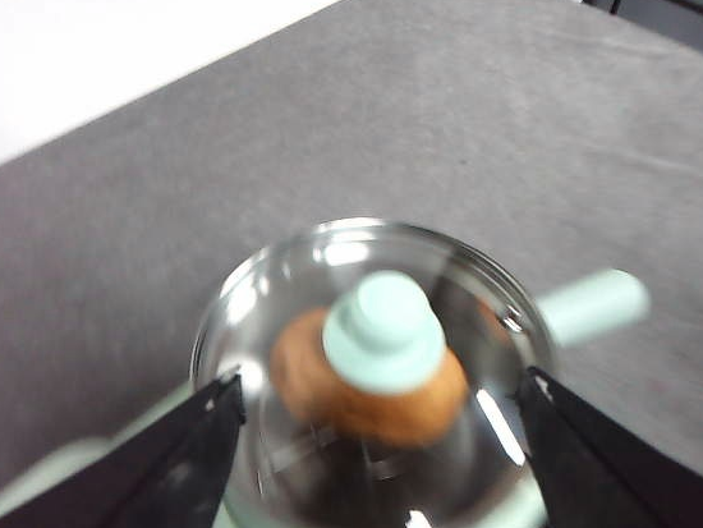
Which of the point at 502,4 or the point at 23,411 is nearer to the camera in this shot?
the point at 23,411

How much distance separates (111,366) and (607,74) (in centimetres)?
58.6

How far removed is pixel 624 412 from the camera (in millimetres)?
395

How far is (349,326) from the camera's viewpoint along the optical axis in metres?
0.224

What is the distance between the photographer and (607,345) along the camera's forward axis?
0.427m

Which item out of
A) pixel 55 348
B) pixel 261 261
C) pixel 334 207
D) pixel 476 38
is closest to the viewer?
pixel 261 261

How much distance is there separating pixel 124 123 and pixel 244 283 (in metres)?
0.347

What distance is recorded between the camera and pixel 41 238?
0.464m

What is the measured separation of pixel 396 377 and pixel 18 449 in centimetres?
26.8

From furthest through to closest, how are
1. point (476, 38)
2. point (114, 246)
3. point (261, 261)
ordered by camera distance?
point (476, 38)
point (114, 246)
point (261, 261)

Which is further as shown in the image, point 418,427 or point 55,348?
point 55,348

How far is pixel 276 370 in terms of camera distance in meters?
0.258

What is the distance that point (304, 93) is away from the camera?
59.3 centimetres

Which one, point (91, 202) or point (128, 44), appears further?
point (128, 44)

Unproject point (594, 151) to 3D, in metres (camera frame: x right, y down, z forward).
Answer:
(0.240, -0.111, 0.561)

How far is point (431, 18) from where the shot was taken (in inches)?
27.55

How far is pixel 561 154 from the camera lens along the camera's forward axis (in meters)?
0.557

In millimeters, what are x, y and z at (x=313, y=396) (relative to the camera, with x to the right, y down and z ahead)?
(-16, 56, 246)

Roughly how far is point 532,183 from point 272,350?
35.2 cm

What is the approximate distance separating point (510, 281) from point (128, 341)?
272 millimetres

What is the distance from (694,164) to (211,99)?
482 mm

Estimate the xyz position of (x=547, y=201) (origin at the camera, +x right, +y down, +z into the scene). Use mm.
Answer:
(177, -57, 516)

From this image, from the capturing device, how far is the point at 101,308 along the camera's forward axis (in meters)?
0.427
